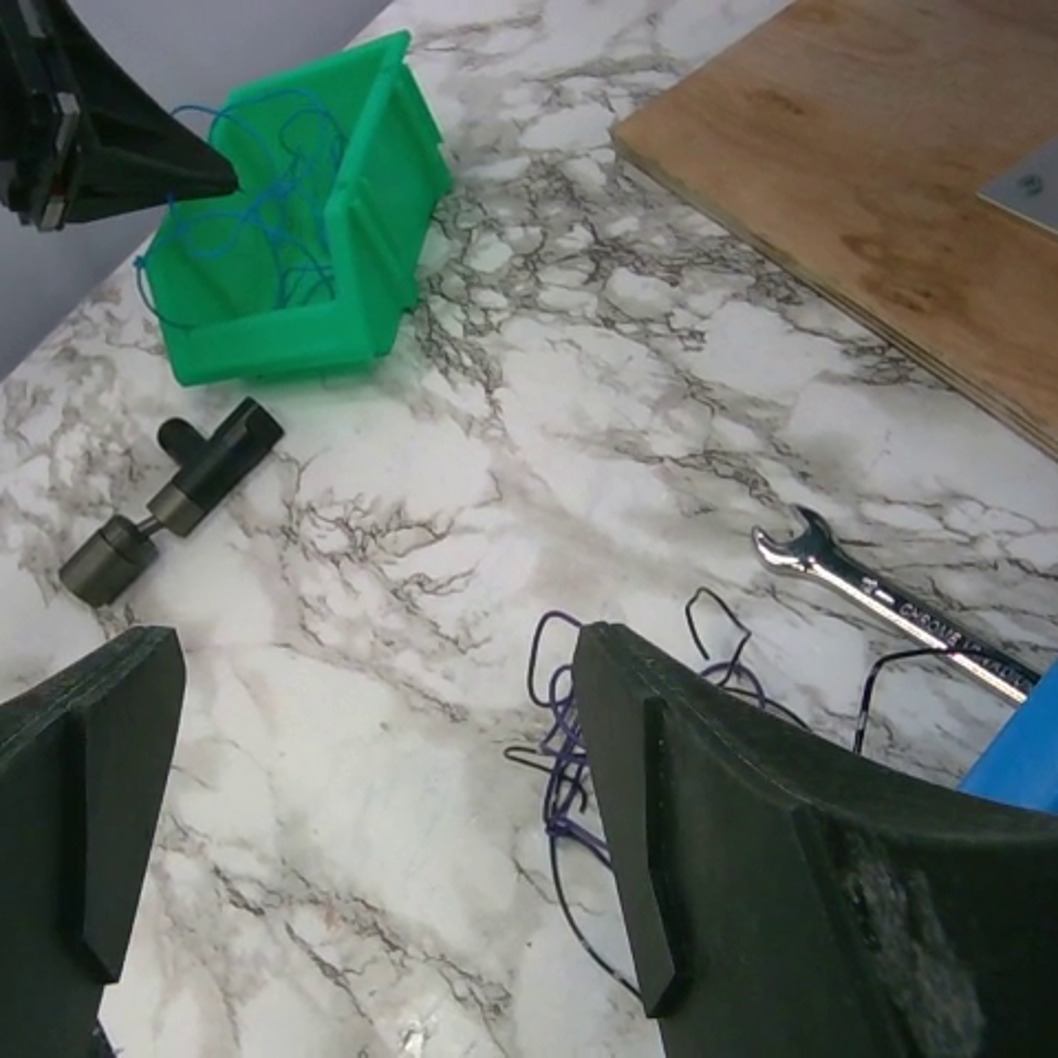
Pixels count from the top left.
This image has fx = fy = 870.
Q: Tell me how wide the green bin seen at (225,329) is. No need to be exact.
A: 178 millimetres.
Q: When you look at this picture and think about how far things are from the camera, which would you say is nearer, the wrench seen at (810,556) or the green bin seen at (225,329)?
A: The wrench.
